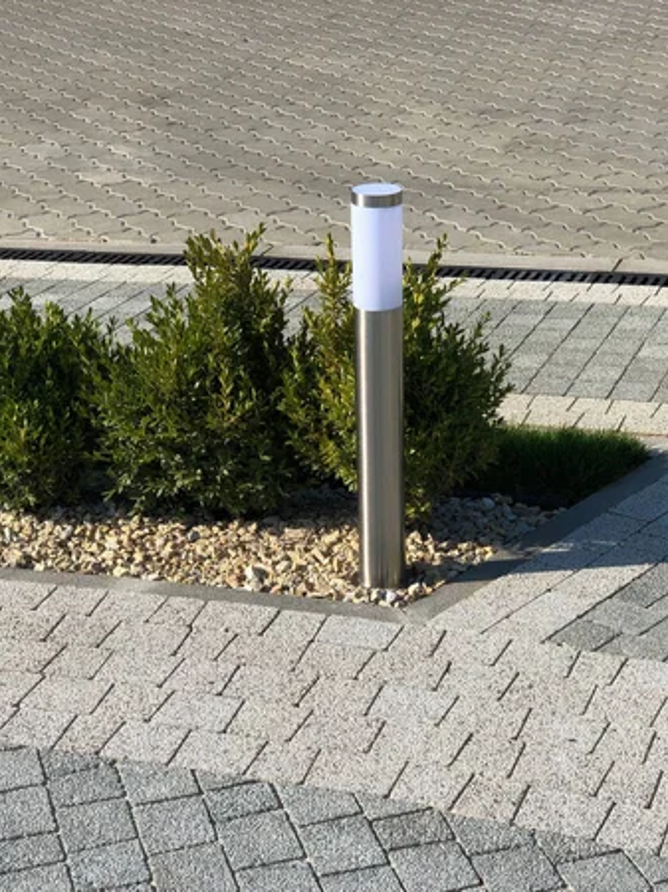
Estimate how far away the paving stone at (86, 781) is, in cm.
439.1
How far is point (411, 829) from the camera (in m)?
4.191
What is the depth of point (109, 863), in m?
4.055
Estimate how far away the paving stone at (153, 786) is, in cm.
439.6
